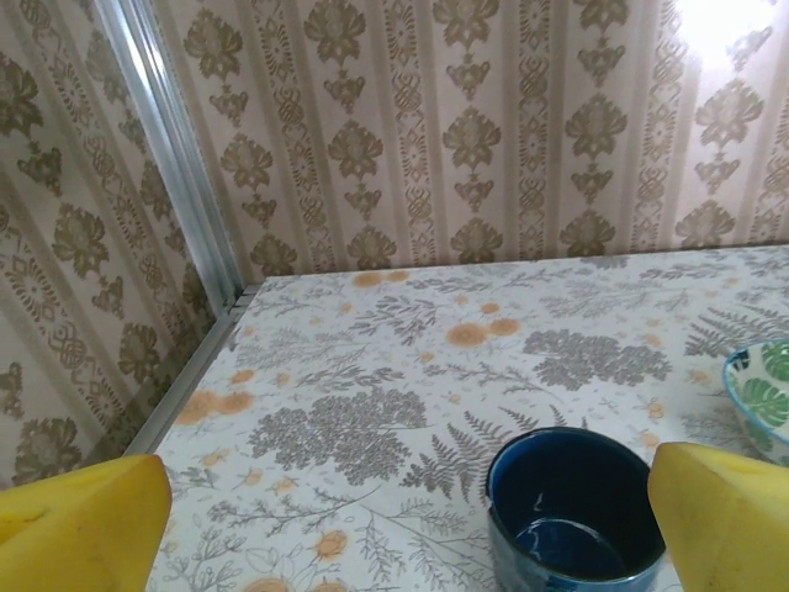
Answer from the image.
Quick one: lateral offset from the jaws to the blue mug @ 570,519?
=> 107 mm right
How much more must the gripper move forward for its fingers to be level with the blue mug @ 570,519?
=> Approximately 142 mm
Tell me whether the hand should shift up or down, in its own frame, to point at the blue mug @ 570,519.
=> Down
